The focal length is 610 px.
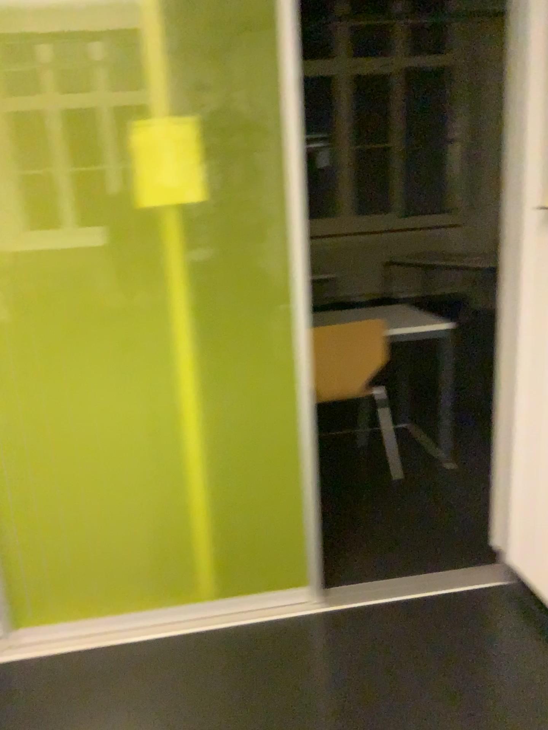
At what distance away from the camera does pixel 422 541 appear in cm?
243

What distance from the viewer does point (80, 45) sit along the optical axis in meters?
1.63

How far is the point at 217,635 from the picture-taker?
1985 millimetres

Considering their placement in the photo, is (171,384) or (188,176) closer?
(188,176)

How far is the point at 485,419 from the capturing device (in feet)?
11.7

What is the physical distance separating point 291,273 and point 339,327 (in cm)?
94

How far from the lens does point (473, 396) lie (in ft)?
12.9

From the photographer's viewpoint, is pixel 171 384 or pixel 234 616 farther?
pixel 234 616

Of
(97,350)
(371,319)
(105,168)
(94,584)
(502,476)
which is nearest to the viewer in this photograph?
(105,168)

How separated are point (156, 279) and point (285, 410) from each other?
569 millimetres

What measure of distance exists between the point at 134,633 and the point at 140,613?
0.06 metres

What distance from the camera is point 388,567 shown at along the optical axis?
7.48 feet

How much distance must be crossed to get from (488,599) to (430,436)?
4.60 ft

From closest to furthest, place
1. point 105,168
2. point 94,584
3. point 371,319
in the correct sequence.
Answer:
point 105,168, point 94,584, point 371,319

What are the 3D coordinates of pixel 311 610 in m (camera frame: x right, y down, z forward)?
(0.13, 0.86, 2.08)

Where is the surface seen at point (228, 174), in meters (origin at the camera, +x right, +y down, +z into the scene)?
(-0.13, -0.53, 1.76)

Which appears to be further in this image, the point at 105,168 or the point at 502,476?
the point at 502,476

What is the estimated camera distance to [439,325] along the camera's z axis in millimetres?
2895

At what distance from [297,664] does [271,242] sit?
4.16ft

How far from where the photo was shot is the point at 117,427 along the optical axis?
74.7 inches

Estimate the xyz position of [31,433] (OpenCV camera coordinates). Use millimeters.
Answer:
(-730, 231, 1851)

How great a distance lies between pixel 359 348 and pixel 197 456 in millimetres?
1076

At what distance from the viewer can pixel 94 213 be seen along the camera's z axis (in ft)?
5.70
